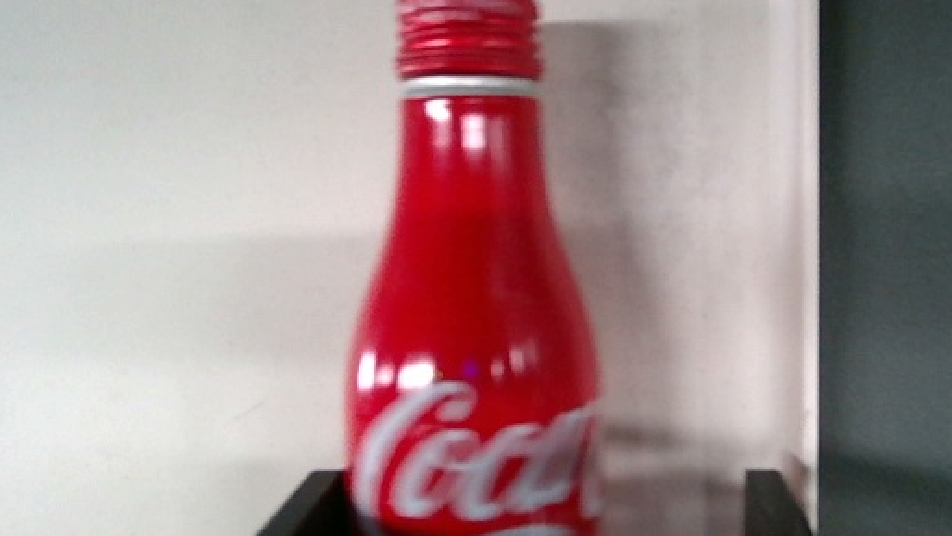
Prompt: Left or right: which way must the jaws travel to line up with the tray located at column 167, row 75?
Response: left

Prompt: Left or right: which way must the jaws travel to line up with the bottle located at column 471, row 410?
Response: left

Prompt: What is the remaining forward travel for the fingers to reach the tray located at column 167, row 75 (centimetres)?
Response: 6.0

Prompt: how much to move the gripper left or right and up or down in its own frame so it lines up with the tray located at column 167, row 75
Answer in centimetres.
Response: left 10.9, up 9.4

